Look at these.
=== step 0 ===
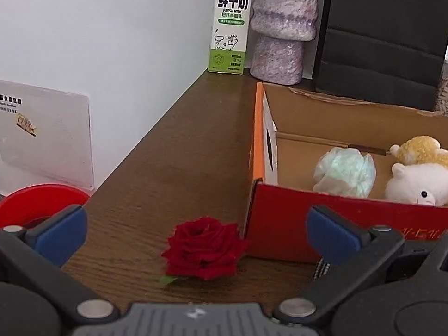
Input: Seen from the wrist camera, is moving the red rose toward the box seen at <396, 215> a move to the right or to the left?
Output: right
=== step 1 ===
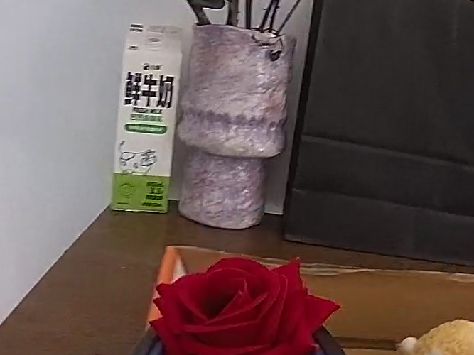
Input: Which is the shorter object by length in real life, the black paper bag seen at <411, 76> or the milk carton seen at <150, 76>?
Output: milk carton
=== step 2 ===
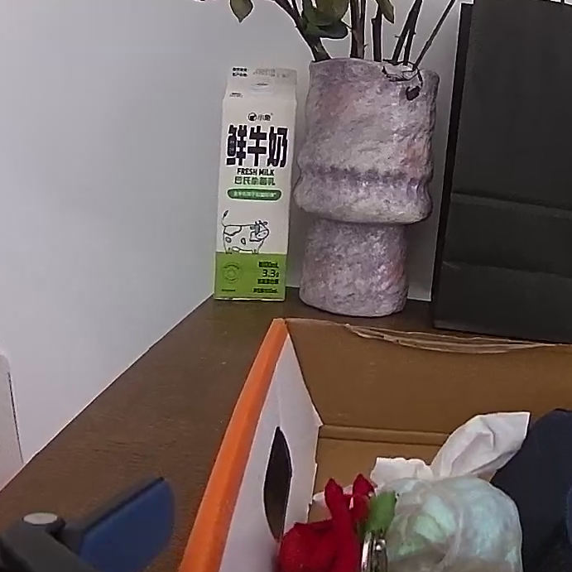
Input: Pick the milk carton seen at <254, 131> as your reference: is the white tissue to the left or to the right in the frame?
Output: right
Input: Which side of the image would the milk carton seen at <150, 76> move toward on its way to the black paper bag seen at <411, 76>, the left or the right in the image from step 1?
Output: right
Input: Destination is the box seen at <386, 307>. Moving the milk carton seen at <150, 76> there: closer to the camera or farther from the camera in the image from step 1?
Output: closer
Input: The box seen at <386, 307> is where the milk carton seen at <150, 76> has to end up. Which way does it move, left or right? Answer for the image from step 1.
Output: right
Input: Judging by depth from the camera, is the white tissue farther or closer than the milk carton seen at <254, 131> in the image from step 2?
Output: closer
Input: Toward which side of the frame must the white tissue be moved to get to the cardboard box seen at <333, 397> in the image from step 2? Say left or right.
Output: left
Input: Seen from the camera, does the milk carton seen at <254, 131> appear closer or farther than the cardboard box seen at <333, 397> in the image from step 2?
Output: farther
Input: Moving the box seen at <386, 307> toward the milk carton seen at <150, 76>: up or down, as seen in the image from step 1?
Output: up
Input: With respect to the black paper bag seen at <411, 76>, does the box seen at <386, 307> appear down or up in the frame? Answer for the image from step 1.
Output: down
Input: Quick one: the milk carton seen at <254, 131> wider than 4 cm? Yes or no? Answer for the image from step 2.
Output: Yes
